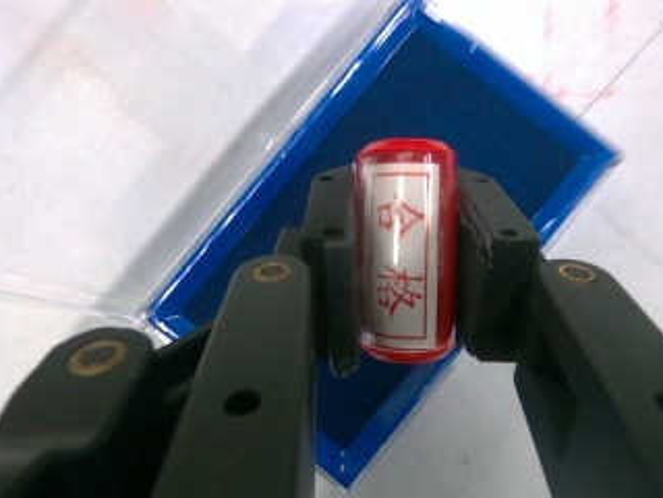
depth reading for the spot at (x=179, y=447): 2 in
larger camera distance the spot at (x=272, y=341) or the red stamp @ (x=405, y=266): the red stamp @ (x=405, y=266)
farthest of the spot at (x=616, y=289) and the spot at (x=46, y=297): the spot at (x=46, y=297)
